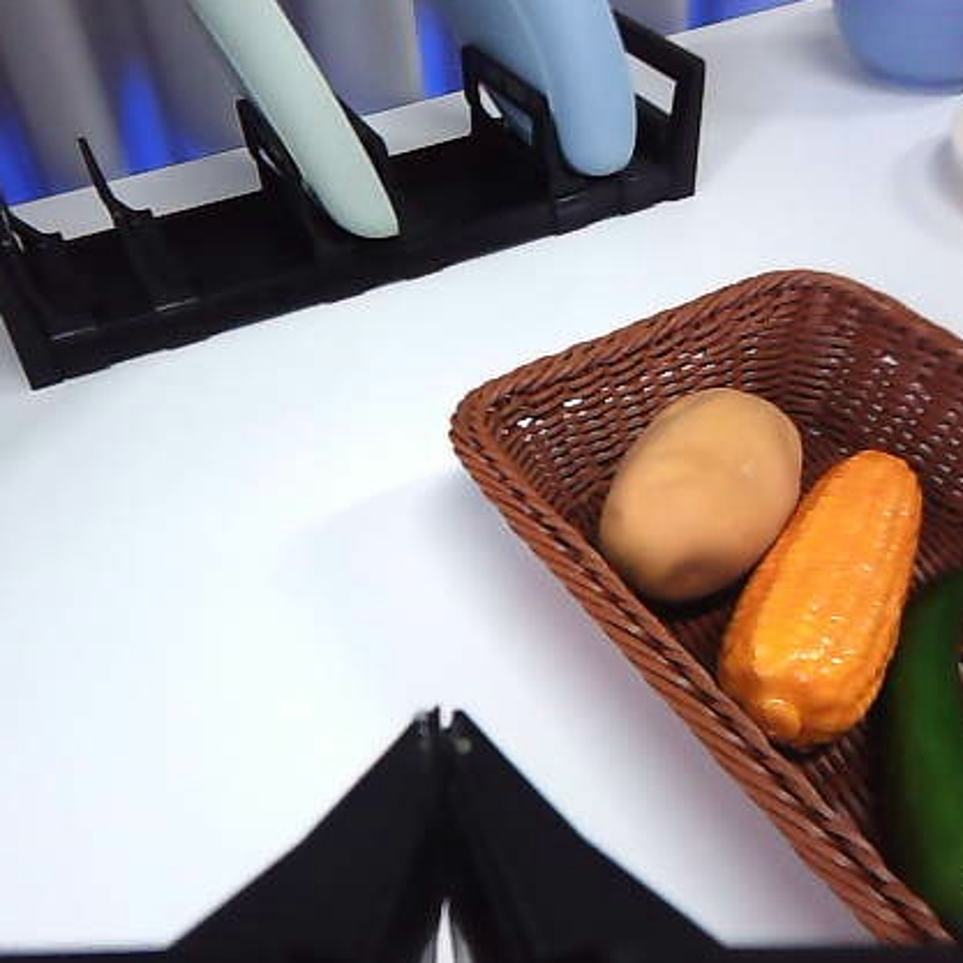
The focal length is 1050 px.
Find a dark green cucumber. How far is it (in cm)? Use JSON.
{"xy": [945, 767], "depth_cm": 30.0}
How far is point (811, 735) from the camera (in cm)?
32.1
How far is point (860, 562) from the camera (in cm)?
33.4
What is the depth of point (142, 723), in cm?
38.6
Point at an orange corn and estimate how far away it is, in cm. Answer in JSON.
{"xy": [820, 590], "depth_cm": 32.5}
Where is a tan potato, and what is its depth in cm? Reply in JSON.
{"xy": [696, 495], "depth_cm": 33.9}
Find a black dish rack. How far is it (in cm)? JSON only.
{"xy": [227, 252], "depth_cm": 59.4}
